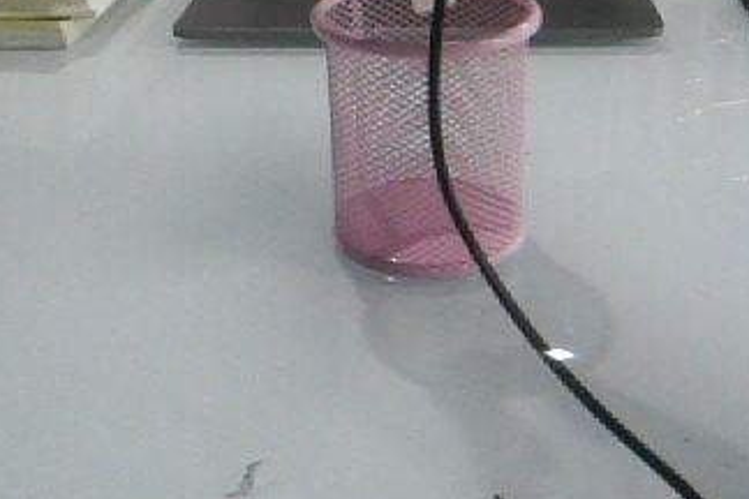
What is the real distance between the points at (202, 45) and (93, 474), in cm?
38.7
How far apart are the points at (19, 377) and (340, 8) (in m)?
0.187
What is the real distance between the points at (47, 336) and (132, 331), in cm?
3.1
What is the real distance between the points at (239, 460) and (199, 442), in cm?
1.6
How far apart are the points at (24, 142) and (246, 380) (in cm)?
24.4
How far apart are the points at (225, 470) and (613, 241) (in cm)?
19.6
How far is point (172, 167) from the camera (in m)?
0.545
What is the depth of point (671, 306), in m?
0.431
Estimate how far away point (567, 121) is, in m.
0.592
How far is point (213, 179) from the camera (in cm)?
53.5
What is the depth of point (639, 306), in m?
0.431
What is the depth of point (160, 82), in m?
0.644
